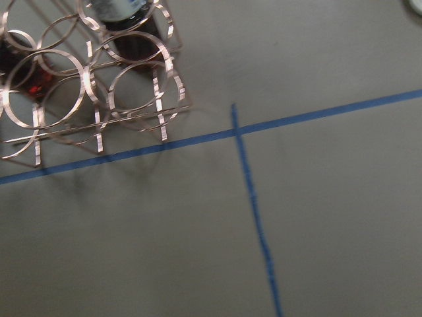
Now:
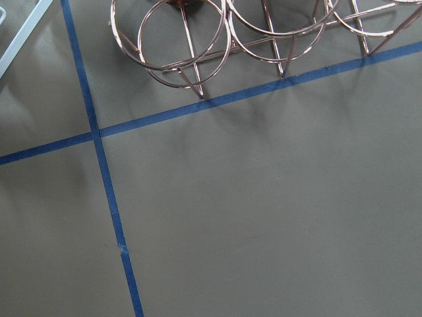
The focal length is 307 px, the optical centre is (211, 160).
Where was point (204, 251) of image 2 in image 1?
[17, 301]
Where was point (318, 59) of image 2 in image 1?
[130, 142]
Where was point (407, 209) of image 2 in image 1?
[187, 272]
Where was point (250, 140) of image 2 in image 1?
[70, 205]
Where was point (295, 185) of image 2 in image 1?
[100, 246]
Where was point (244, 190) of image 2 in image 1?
[59, 247]
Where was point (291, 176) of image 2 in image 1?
[98, 237]
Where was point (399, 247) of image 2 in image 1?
[178, 307]
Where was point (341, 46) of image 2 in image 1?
[148, 134]
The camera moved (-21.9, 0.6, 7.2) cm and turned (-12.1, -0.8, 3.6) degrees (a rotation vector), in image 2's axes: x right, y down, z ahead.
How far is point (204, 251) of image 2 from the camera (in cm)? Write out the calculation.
In image 1: (17, 301)
Lens distortion: small
With the camera's turn undone = (17, 301) rotated by (12.1, 0.8, -3.6) degrees = (43, 238)
Parallax in x = 43 - 204 = -161 px
Pixels from centre = 43 - 211 = -168 px
Depth = (focal length * move right - pixels from centre * move ahead) / parallax = (307 * (-21.9) - (-168) * 7.2) / (-161) = (-6723.3 - (-1209.6)) / (-161) = -5513.7 / (-161) = 34.2 cm
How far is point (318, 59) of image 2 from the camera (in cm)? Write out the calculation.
In image 1: (130, 142)
Lens distortion: small
With the camera's turn undone = (130, 142) rotated by (12.1, 0.8, -3.6) degrees = (129, 81)
Parallax in x = 129 - 318 = -189 px
Pixels from centre = 129 - 211 = -82 px
Depth = (focal length * move right - pixels from centre * move ahead) / parallax = (307 * (-21.9) - (-82) * 7.2) / (-189) = (-6723.3 - (-590.4)) / (-189) = -6132.9 / (-189) = 32.4 cm
